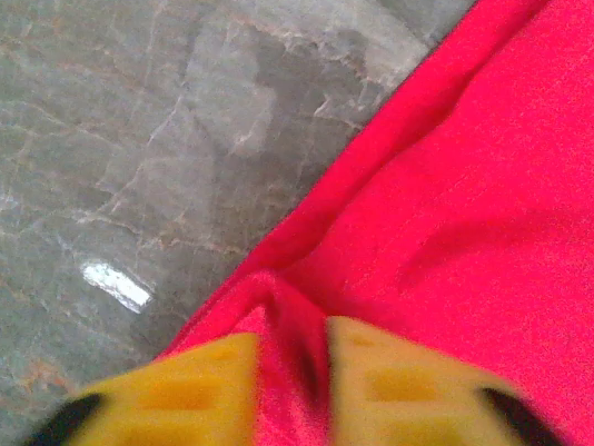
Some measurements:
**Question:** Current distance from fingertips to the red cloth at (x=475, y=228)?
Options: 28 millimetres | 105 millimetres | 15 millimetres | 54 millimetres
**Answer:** 54 millimetres

